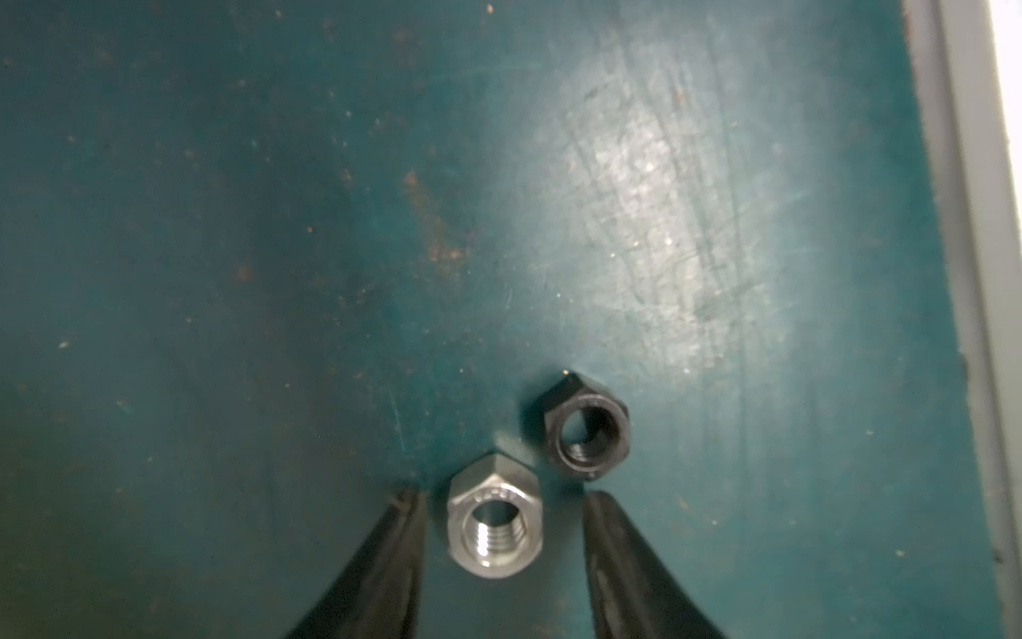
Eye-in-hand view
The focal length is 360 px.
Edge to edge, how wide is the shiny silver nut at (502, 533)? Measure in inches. 0.9 inches
